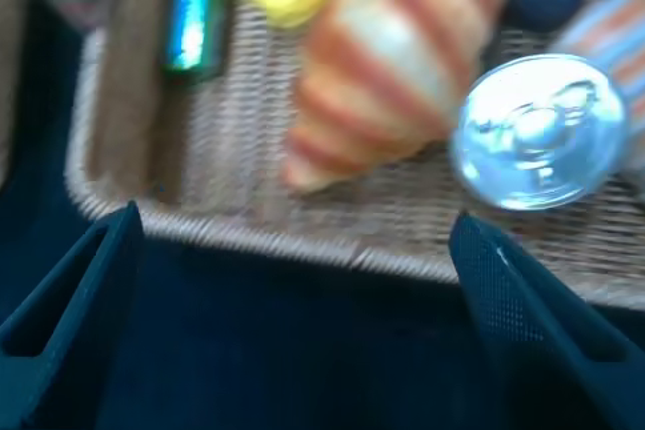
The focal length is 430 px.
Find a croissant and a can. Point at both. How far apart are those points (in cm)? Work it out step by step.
Croissant: at (392, 51), depth ≈ 16.8 cm
Can: at (543, 133), depth ≈ 18.2 cm
Offset across the image ≈ 7.4 cm
Depth offset = 18.2 − 16.8 = 1.4 cm
Straight-line distance = √(offset across the image² + depth offset²) = √(7.4² + 1.4²) = 7.5 cm
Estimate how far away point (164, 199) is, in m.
0.254
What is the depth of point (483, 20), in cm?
17.3
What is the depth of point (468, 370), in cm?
23.9
